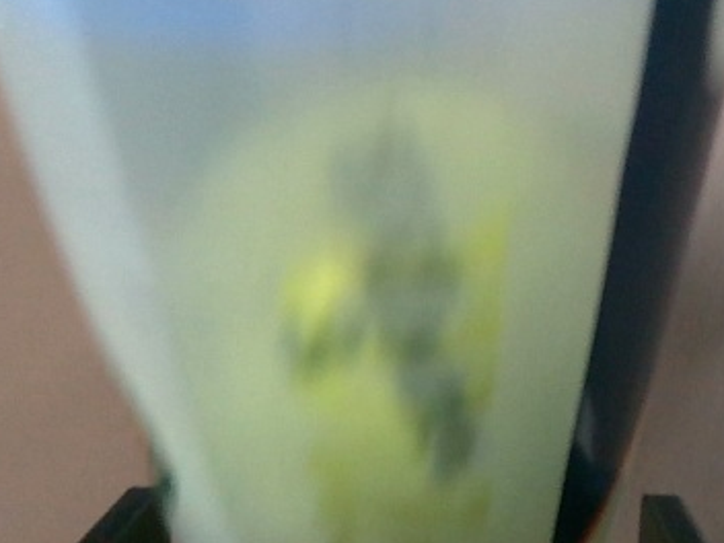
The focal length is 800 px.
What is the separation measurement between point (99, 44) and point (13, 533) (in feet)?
0.581

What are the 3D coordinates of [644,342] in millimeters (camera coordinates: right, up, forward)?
(46, -11, 124)

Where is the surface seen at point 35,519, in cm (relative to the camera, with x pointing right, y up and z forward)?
(-8.5, -6.5, 22.4)

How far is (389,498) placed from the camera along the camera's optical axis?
105 millimetres

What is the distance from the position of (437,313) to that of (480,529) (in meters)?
0.036

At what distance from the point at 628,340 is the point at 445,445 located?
1.32 inches

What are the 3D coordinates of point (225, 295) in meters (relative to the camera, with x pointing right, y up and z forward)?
(-0.015, -0.003, 0.094)

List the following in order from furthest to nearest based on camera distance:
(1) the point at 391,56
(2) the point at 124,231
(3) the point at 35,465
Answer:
(3) the point at 35,465 → (2) the point at 124,231 → (1) the point at 391,56

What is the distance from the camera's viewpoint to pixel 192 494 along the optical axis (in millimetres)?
118

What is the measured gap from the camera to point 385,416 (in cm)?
9.8

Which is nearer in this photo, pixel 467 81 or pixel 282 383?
pixel 467 81

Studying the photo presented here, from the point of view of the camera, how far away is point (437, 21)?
0.245ft

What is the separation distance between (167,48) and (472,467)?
0.203 feet

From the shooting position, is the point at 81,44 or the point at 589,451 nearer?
the point at 81,44

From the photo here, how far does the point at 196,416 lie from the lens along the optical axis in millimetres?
108

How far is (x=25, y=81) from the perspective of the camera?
0.314 ft

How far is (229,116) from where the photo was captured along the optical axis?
83 mm

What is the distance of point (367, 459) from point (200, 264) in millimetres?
32

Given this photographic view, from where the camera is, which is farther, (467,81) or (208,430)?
(208,430)

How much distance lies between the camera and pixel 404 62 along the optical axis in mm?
77

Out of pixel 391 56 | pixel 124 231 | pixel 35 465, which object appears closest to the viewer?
pixel 391 56

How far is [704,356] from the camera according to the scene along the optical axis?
24.3cm

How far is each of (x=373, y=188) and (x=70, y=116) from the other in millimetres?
36
